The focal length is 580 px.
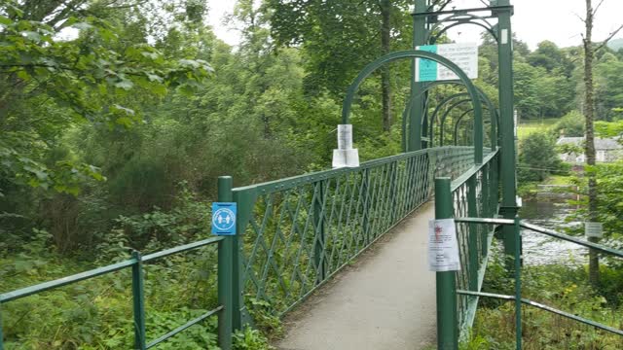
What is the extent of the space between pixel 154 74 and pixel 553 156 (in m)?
66.3

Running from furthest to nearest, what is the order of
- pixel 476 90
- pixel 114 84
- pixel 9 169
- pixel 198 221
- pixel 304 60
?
pixel 304 60
pixel 198 221
pixel 476 90
pixel 9 169
pixel 114 84

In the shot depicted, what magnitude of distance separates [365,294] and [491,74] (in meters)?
71.9

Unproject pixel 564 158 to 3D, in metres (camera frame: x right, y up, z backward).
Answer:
(31.17, 1.98, -72.12)

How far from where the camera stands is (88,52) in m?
4.74

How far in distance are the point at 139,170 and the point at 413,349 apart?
31.5ft

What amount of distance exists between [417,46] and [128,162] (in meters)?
7.36

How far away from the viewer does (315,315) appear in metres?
5.24

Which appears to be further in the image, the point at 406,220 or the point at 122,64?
the point at 406,220

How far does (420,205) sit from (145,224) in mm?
5590

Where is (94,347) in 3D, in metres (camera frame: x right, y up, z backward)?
(-1.54, -1.23, -4.16)

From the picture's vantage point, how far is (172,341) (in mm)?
3941

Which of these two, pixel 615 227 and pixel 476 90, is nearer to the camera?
pixel 476 90

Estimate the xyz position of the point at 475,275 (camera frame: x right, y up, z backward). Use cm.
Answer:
(160, -99, -572)

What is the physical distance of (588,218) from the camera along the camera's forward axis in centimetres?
1823

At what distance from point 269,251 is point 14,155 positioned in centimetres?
274

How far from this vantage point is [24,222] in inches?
459

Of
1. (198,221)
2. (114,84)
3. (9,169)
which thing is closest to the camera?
(114,84)

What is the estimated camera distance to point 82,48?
4766 millimetres

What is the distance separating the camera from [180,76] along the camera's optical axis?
503 cm

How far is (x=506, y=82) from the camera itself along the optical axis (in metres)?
13.8

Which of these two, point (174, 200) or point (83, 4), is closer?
point (83, 4)

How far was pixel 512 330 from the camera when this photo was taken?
592 centimetres
